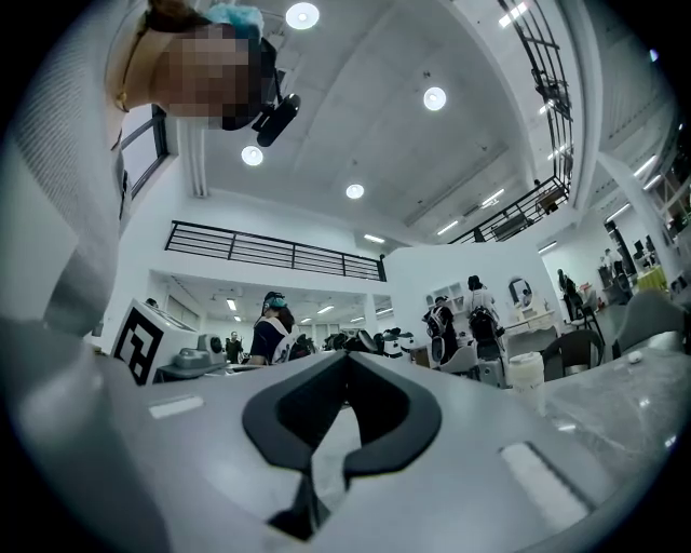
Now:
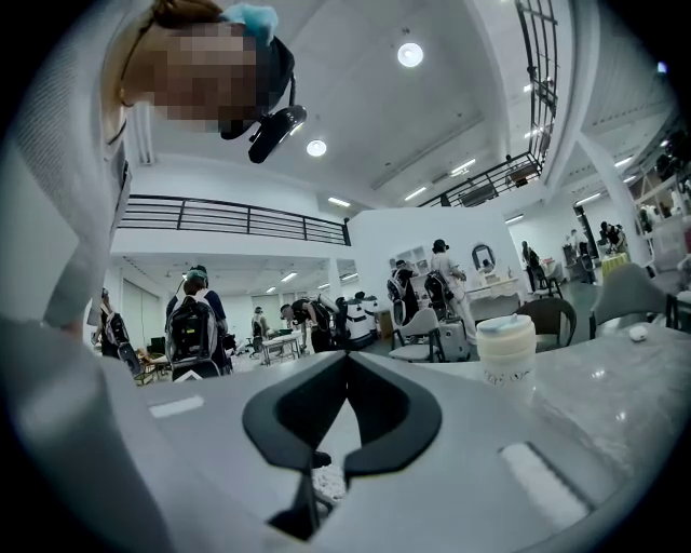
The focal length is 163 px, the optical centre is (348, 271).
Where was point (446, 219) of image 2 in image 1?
[481, 255]
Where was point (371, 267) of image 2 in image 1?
[408, 303]
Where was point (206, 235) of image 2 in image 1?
[254, 267]
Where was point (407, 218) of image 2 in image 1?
[442, 255]
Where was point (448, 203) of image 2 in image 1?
[482, 237]
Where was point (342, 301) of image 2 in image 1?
[380, 338]
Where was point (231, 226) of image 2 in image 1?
[277, 260]
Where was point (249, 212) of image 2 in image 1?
[294, 248]
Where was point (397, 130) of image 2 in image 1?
[427, 168]
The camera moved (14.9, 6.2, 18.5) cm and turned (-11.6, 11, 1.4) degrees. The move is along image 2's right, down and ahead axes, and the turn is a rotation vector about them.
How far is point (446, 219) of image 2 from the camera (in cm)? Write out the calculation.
Same point in image 1: (481, 255)
Lens distortion: too large to triangulate
Depth by eye: about 303.2 cm
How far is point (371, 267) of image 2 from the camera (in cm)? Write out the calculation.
Same point in image 1: (408, 303)
Lens distortion: small
Without the rotation = (408, 303) rotated by (11.6, -11, -1.4) degrees = (374, 268)
Parallax in x = 374 - 371 = 3 px, too small to triangulate
Depth by eye: about 430.3 cm
